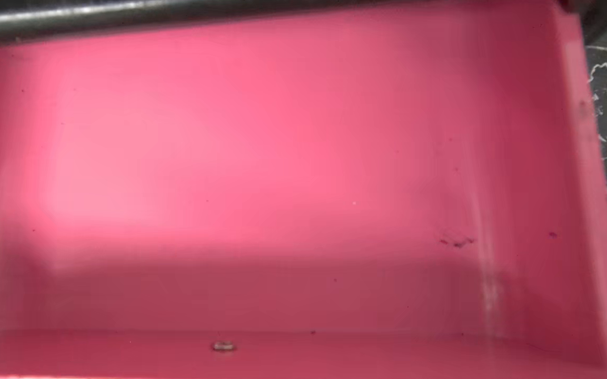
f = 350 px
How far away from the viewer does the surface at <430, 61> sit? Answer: about 11.8 cm
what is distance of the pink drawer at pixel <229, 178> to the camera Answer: about 10.6 cm
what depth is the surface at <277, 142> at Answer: about 10.9 cm
